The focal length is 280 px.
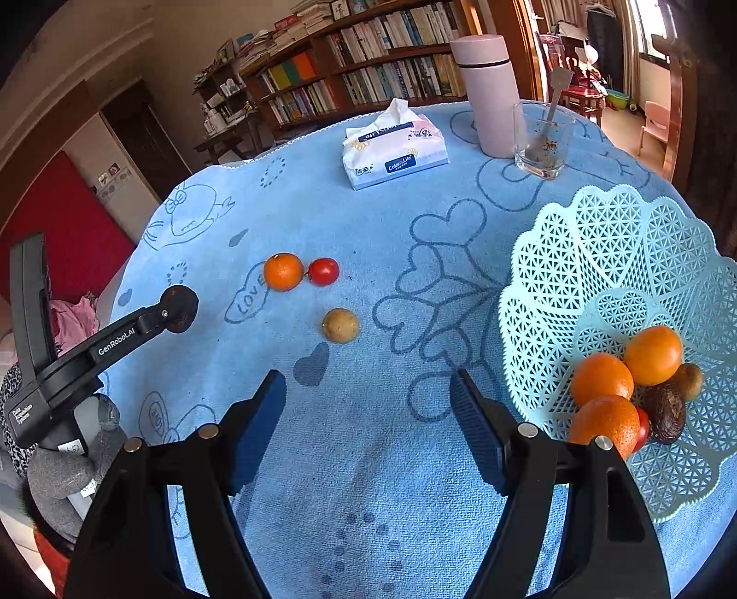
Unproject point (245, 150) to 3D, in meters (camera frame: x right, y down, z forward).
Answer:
(-1.317, -1.673, 2.606)

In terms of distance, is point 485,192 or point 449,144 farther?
point 449,144

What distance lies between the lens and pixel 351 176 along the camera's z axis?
321 millimetres

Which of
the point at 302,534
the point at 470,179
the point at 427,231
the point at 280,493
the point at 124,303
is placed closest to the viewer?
the point at 302,534

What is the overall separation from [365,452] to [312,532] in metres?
0.07

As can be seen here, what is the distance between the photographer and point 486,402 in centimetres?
8.7

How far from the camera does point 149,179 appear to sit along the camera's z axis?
2849mm

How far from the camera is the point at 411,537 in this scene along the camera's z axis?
0.12m

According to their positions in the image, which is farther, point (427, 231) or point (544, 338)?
point (427, 231)

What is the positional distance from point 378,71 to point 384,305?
1.43 m

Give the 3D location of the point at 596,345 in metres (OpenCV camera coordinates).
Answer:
(0.157, 0.029, 0.143)

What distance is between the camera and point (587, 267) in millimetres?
162

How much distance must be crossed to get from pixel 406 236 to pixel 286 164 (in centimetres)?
31.5

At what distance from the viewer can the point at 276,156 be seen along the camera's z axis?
0.47 metres

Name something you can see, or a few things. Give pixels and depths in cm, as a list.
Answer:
- basket [599, 257]: 15.9 cm

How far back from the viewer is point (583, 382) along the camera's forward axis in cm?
11.8

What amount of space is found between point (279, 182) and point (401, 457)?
43.4 centimetres

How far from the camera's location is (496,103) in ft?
0.77
